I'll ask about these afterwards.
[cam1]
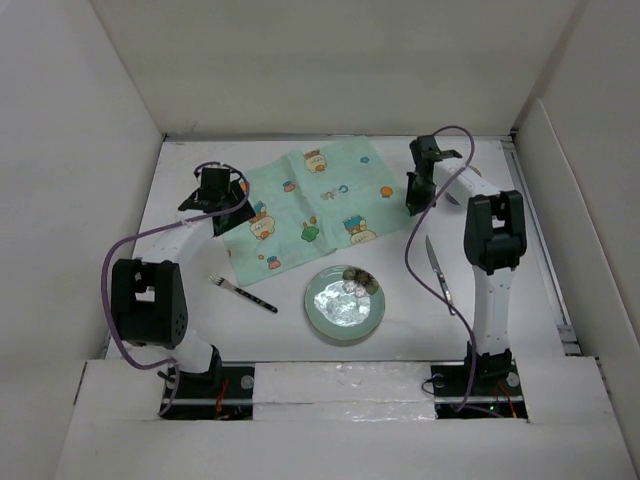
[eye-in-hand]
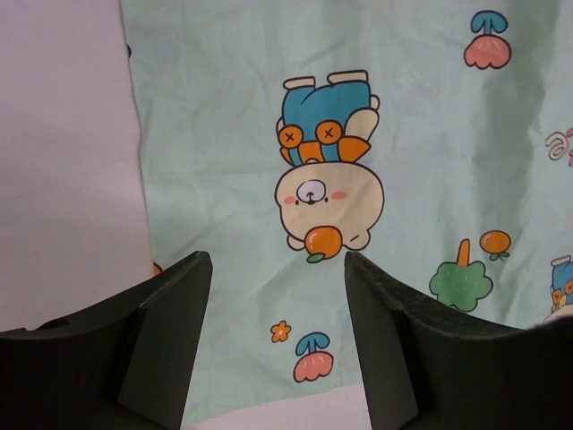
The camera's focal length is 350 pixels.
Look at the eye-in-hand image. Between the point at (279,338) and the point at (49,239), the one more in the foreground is the point at (49,239).
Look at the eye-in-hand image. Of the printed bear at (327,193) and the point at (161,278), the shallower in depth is the point at (161,278).
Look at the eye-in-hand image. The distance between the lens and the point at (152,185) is 20.4 centimeters.
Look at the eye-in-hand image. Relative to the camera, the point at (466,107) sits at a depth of 24.5 centimeters.
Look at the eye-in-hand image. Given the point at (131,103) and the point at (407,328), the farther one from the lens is the point at (131,103).
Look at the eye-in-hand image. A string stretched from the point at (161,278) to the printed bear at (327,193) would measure 14.5 centimeters.
